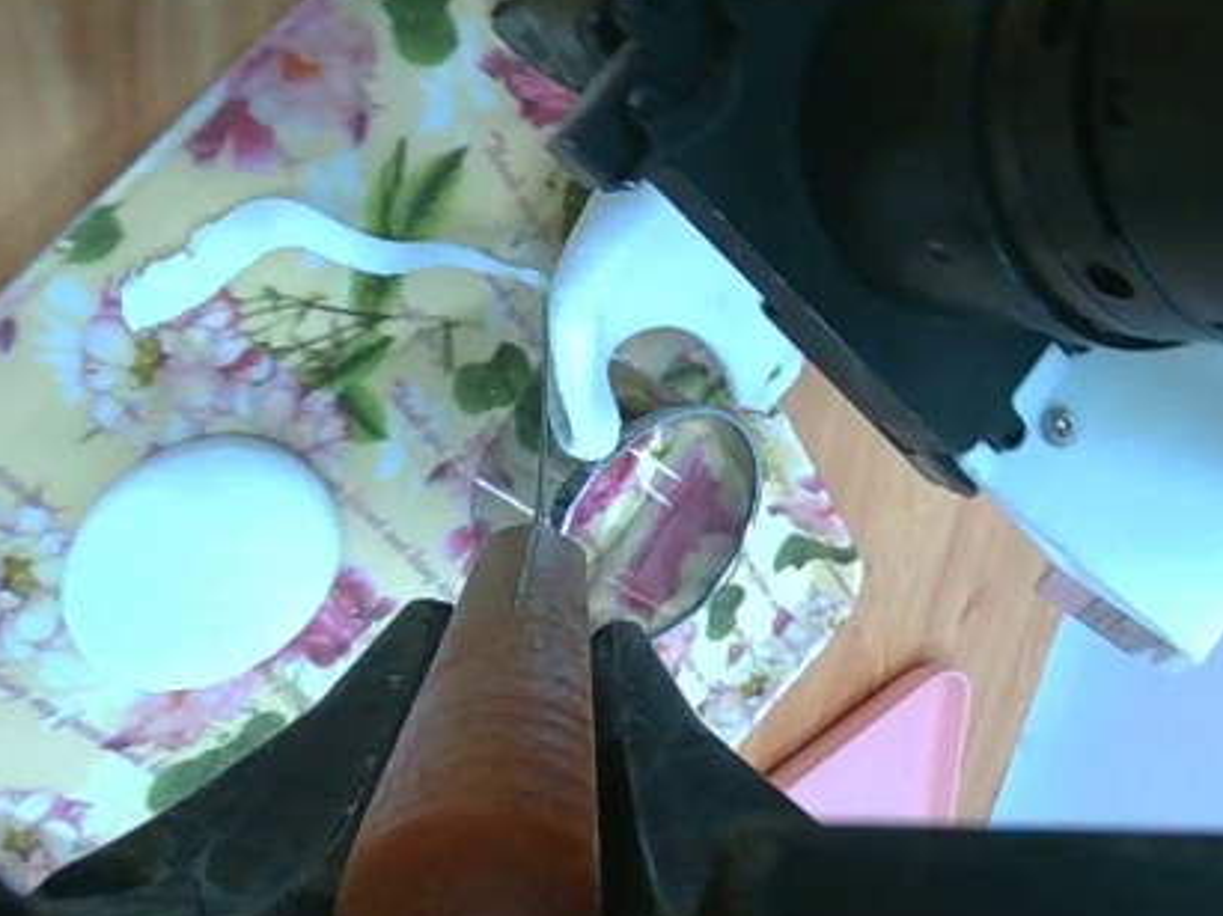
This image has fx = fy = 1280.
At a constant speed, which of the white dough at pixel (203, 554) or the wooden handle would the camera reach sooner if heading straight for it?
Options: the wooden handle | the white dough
the wooden handle
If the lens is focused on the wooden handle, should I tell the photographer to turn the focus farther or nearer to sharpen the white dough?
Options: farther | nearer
farther
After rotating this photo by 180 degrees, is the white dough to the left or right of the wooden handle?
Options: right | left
right
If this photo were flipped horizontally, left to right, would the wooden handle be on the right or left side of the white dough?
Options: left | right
left
